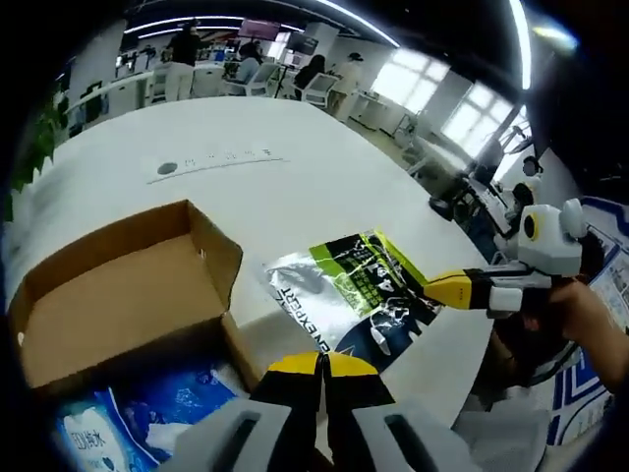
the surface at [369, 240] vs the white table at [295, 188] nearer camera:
the surface at [369, 240]
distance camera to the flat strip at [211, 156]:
326 mm
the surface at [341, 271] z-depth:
175 mm
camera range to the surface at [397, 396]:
191 mm
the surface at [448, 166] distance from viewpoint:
1492 mm
